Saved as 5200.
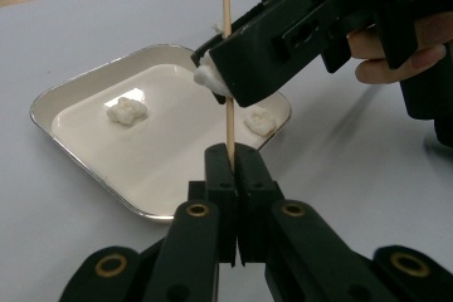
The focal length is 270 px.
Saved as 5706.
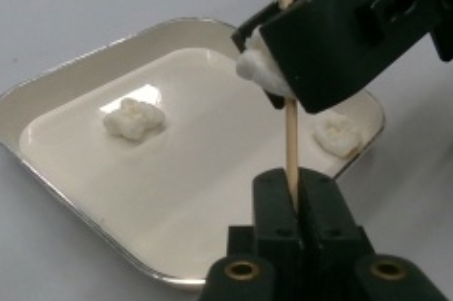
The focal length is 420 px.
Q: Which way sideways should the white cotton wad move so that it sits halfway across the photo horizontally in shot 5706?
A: Right
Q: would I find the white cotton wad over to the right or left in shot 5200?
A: Left
